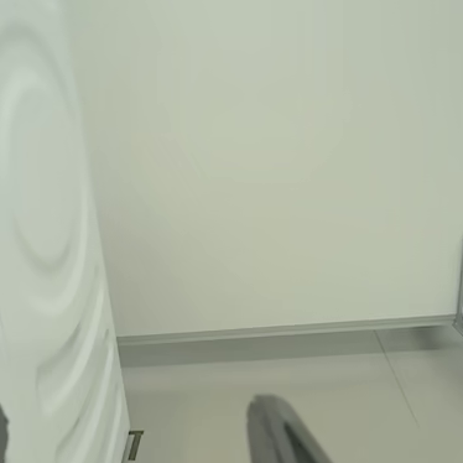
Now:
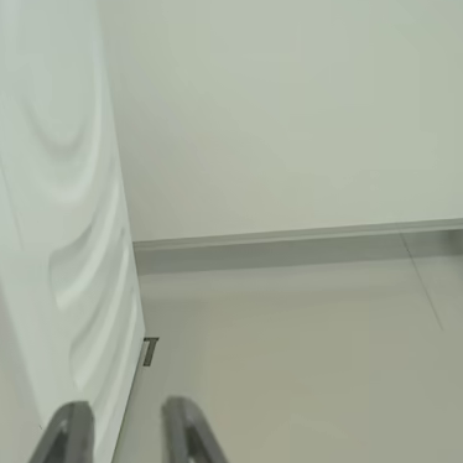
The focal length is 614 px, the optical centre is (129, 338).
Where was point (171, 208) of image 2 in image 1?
[154, 306]
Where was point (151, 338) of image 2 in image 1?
[136, 431]
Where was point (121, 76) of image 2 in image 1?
[106, 186]
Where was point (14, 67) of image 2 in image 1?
[5, 197]
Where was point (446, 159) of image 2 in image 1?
[411, 261]
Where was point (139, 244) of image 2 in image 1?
[123, 339]
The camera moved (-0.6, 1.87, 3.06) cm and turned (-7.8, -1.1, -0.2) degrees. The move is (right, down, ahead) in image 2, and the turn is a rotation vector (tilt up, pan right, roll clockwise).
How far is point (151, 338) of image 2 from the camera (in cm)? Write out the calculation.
In image 1: (136, 431)
Lens distortion: small
With the camera's turn undone = (136, 431) rotated by (7.8, 1.1, 0.2) degrees = (147, 347)
Disparity in y = 347 - 338 = 9 px, too small to triangulate
Estimated depth ≈ 96.8 cm
